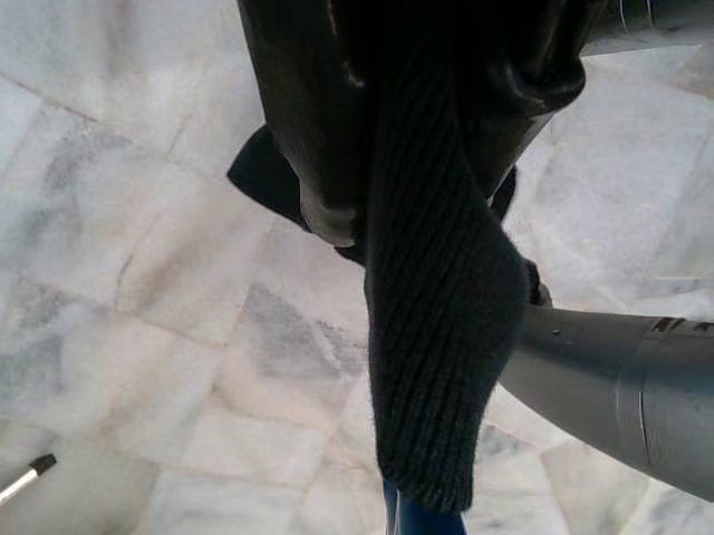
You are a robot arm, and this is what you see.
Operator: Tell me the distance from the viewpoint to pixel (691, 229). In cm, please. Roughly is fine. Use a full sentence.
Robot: Measured from the camera, pixel (691, 229) is 83 cm away.
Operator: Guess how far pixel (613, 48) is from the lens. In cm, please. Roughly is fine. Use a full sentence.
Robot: In camera coordinates, pixel (613, 48) has a depth of 28 cm.
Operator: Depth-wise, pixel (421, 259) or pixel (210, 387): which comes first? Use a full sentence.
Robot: The nearer to the camera, of pixel (421, 259) and pixel (210, 387), is pixel (421, 259).
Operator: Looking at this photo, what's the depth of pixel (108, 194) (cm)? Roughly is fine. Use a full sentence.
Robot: Pixel (108, 194) is at a depth of 68 cm.
